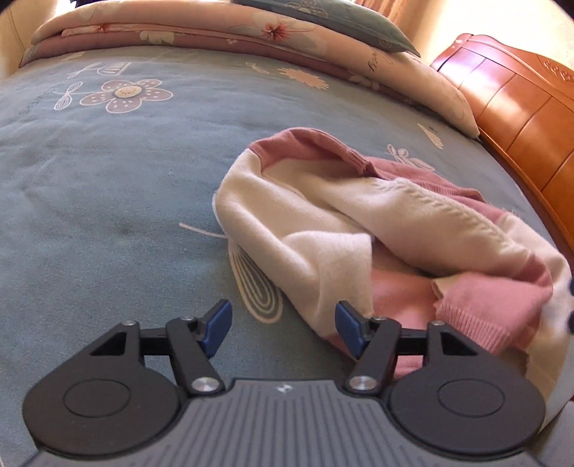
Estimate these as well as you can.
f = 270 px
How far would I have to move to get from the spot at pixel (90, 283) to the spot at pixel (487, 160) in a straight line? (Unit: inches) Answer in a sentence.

The actual distance between the spot at pixel (90, 283) and the spot at pixel (487, 160) is close to 46 inches.

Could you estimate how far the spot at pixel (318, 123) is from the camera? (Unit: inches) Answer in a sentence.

In this image, the depth of the spot at pixel (318, 123) is roughly 18 inches.

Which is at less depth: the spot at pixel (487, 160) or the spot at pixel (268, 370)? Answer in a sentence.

Between the spot at pixel (487, 160) and the spot at pixel (268, 370), the one closer to the camera is the spot at pixel (268, 370).

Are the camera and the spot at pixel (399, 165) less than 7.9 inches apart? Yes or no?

No

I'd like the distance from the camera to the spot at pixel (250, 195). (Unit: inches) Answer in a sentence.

The scene depth at the spot at pixel (250, 195) is 9 inches.

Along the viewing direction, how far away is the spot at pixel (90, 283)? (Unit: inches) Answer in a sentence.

From the lens, the spot at pixel (90, 283) is about 6 inches away.

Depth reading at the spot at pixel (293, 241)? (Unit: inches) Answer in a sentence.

From the lens, the spot at pixel (293, 241) is about 8 inches away.

